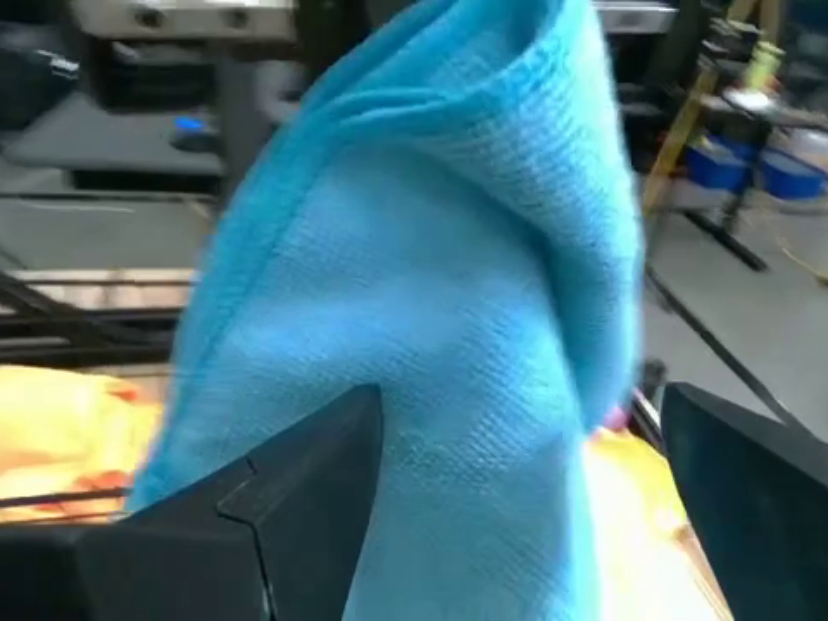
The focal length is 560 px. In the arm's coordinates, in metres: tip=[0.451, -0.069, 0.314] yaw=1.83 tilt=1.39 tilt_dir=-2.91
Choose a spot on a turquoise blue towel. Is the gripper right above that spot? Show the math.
Turquoise blue towel: at (425, 261)
Where the gripper would land: (529, 407)
Offset right in the picture: about -0.024 m
Offset up in the picture: about 0.015 m
Picture right, in the arm's axes = (cos(yaw), sin(yaw)) = (cos(1.83), sin(1.83)) = (-0.256, 0.967)
Picture up, in the arm's axes = (-sin(yaw), cos(yaw)) = (-0.967, -0.256)
Move = offset right * picture right + offset up * picture up = -0.024 * (-0.256, 0.967) + 0.015 * (-0.967, -0.256) = (-0.008, -0.027) m
Goal = tip + move = (0.451, -0.069) + (-0.008, -0.027) = (0.443, -0.096) m
Distance to move = sqrt((-0.008)^2 + (-0.027)^2) = 0.028 m
Lined up (within 0.02 m)? 0.028 >= 0.02, so no
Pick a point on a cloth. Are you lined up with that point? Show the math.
Cloth: at (26, 432)
Where the gripper would land: (529, 407)
Offset right in the picture: about -0.247 m
Offset up in the picture: about 0.154 m (measured parallel to the ground, though from here the point appears below the landing spot)
Picture right, in the arm's axes = (cos(yaw), sin(yaw)) = (cos(1.83), sin(1.83)) = (-0.256, 0.967)
Picture up, in the arm's axes = (-sin(yaw), cos(yaw)) = (-0.967, -0.256)
Move = offset right * picture right + offset up * picture up = -0.247 * (-0.256, 0.967) + 0.154 * (-0.967, -0.256) = (-0.086, -0.278) m
Goal = tip + move = (0.451, -0.069) + (-0.086, -0.278) = (0.365, -0.347) m
Distance to move = sqrt((-0.086)^2 + (-0.278)^2) = 0.291 m
Lined up (within 0.02 m)? 0.291 >= 0.02, so no
